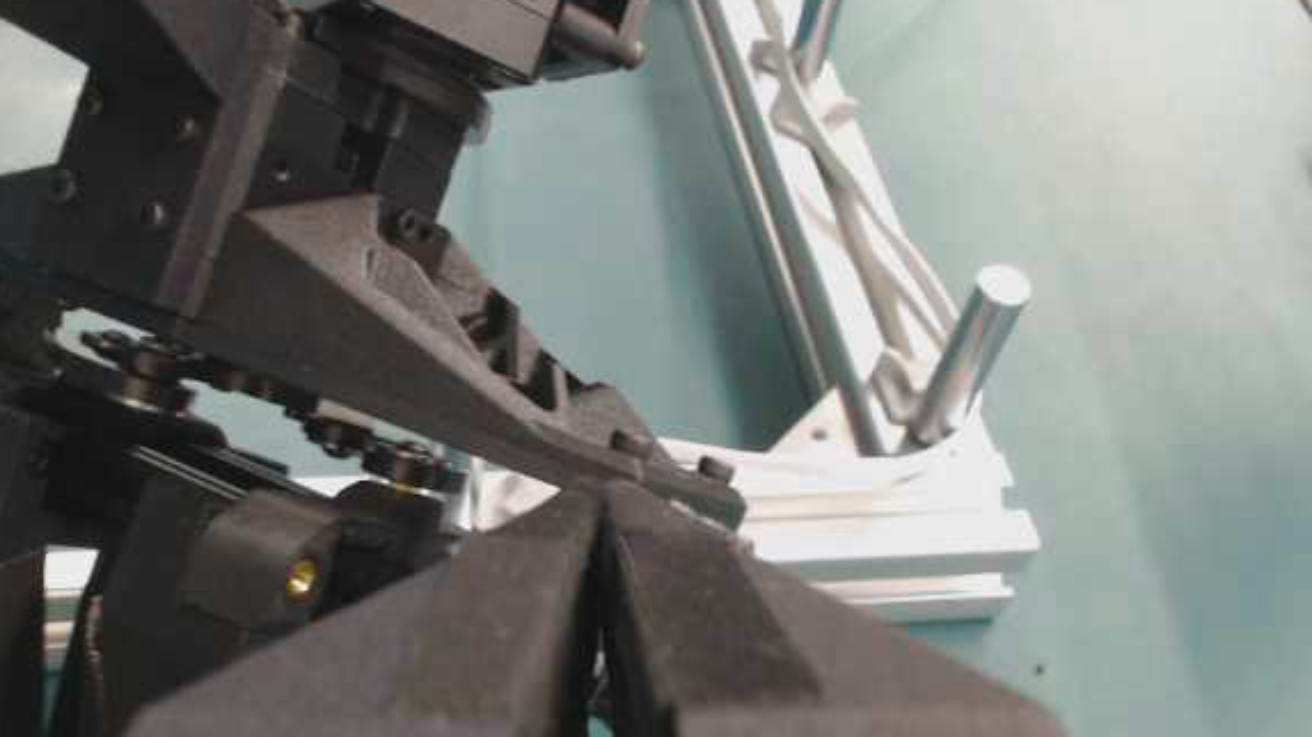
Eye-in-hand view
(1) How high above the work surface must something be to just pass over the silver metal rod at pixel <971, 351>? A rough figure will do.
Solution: 82mm
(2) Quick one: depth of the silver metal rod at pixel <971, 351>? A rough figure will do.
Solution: 336mm
